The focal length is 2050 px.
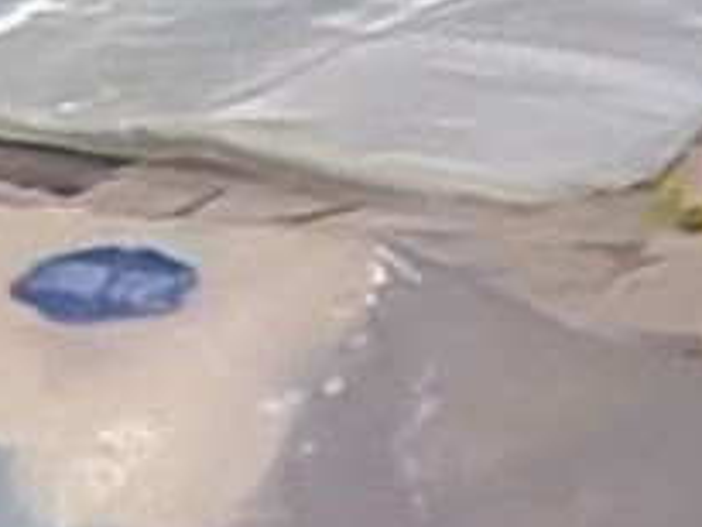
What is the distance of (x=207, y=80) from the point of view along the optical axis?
128.6 centimetres

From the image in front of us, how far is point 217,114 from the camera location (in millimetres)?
1236

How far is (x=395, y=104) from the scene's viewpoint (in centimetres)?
124.6

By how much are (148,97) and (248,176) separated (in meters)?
0.115

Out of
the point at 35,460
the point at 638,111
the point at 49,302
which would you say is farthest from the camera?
the point at 638,111

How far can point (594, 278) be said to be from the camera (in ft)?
3.355

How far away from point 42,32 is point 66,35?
2.2 centimetres

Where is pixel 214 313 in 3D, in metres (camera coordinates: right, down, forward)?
(-0.024, 0.009, 0.361)

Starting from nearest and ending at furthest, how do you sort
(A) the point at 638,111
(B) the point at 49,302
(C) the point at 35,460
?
(C) the point at 35,460
(B) the point at 49,302
(A) the point at 638,111

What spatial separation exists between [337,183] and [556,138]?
0.442 ft

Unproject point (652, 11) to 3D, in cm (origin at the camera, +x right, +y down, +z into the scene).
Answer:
(21.0, -17.6, 144.1)

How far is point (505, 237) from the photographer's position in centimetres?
107.2

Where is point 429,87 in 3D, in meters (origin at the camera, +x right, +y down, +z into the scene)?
(0.048, -0.109, 1.267)

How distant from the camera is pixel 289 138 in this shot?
47.78 inches

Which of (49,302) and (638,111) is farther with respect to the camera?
(638,111)

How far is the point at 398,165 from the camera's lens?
1.165 meters

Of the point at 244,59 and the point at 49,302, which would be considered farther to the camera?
the point at 244,59

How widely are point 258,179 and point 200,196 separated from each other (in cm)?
3.6

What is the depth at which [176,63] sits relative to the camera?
134.1cm

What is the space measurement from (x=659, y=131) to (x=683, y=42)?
18.9 cm

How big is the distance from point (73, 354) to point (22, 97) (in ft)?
3.317

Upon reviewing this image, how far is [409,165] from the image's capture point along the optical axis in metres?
1.160
